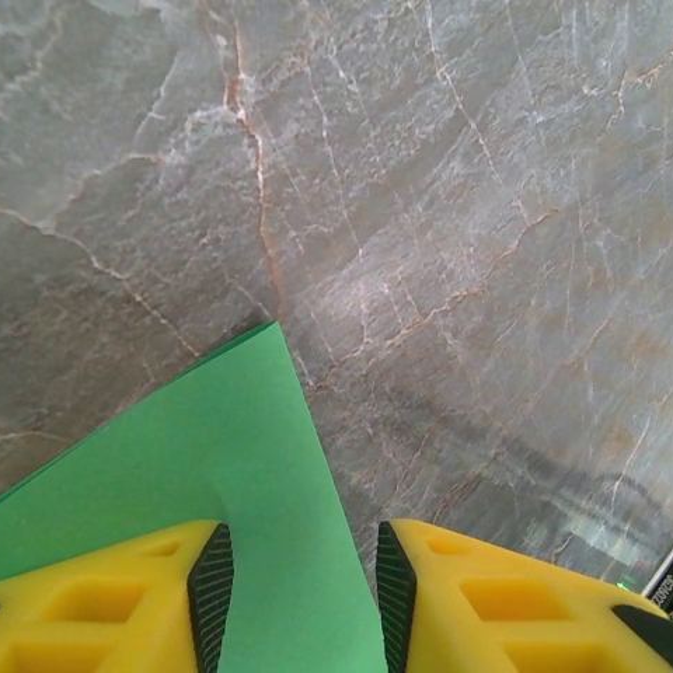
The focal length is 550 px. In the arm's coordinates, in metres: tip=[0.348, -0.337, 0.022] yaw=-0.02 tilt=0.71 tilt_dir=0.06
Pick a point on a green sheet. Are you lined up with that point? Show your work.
Green sheet: pixel (220, 445)
Spot straight below the gripper: (273, 519)
Offset right in the picture ~ -0.009 m
Offset up in the picture ~ 0.020 m
Picture right, in the arm's axes = (cos(yaw), sin(yaw)) = (cos(-0.02), sin(-0.02)) = (1.000, -0.020)
Picture up, in the arm's axes = (-sin(yaw), cos(yaw)) = (0.020, 1.000)
Move = offset right * picture right + offset up * picture up = -0.009 * (1.000, -0.020) + 0.020 * (0.020, 1.000) = (-0.009, 0.020) m
New position = tip + move = (0.348, -0.337) + (-0.009, 0.020) = (0.339, -0.317) m
Length of the move = sqrt((-0.009)**2 + 0.020**2) = 0.022 m
Lined up (within 0.02 m)? 0.022 >= 0.02, so no
